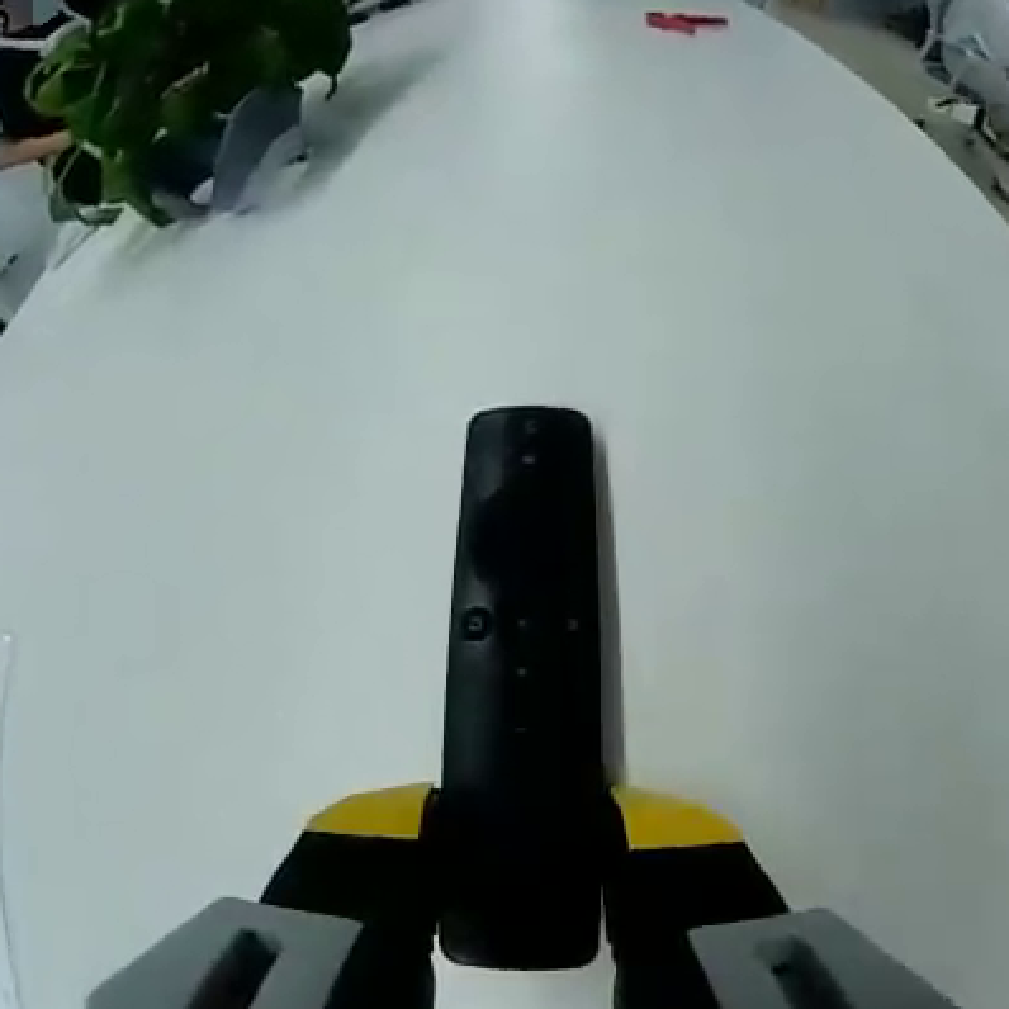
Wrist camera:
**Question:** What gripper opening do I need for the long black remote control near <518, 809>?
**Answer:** Approximately 3.6 cm.

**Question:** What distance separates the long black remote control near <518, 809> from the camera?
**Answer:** Looks like 10.4 cm.

